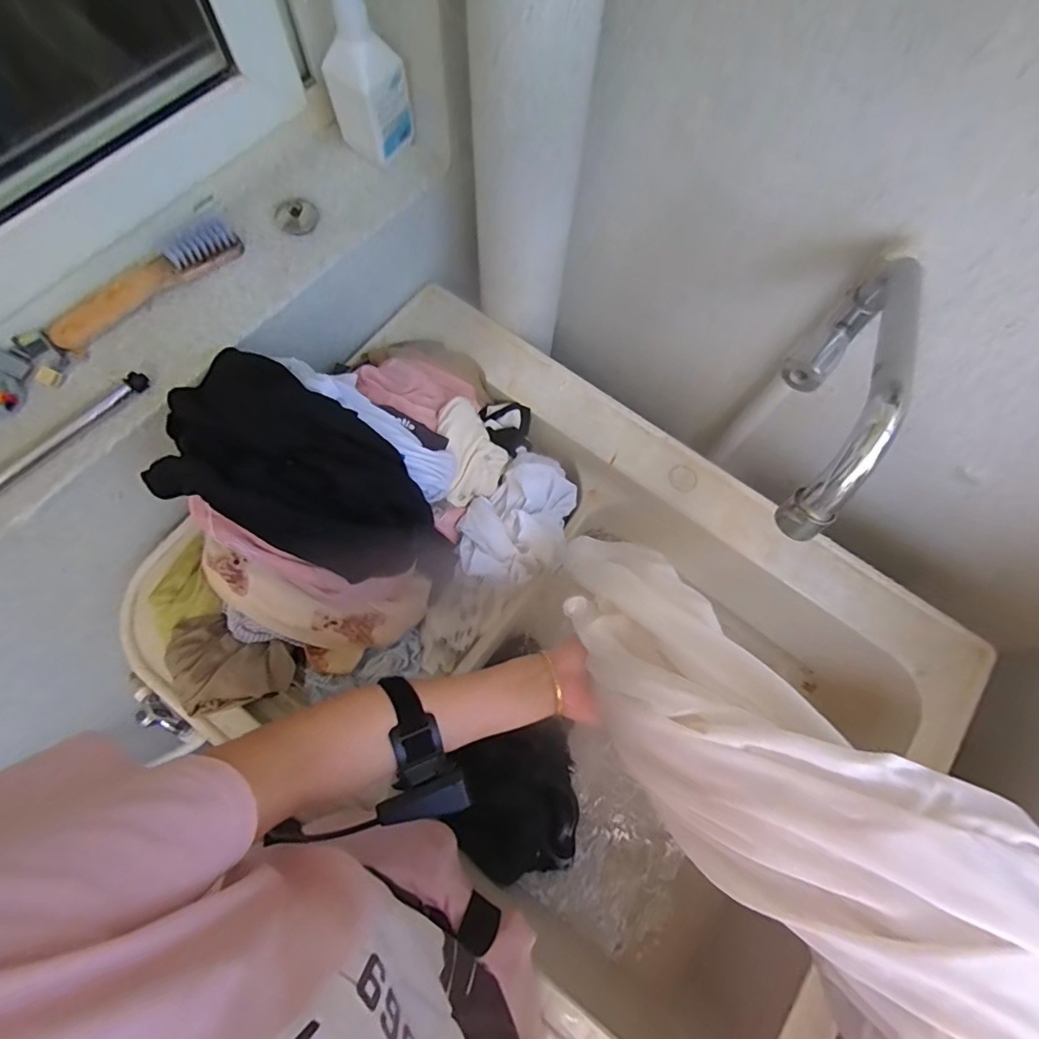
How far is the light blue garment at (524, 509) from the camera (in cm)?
64.8
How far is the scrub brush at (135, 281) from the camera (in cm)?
53.8
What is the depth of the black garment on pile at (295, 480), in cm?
49.0
